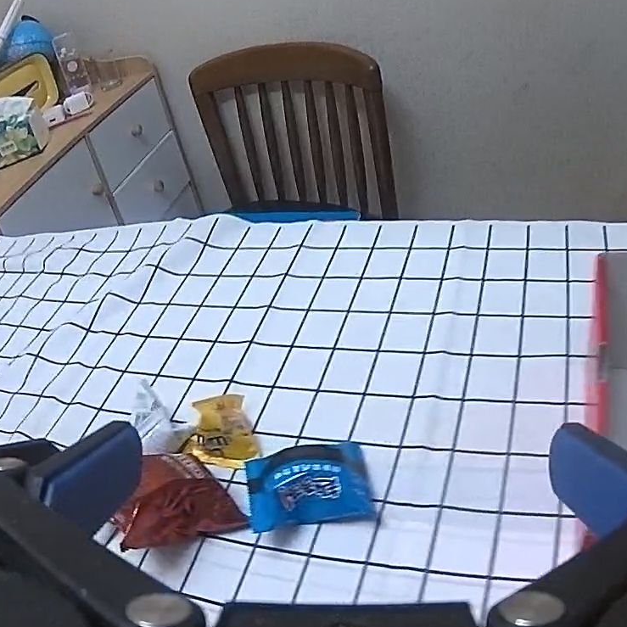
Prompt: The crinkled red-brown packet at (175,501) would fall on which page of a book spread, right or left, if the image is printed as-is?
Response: left

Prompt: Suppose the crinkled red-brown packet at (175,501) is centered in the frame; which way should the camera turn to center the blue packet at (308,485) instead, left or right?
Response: right

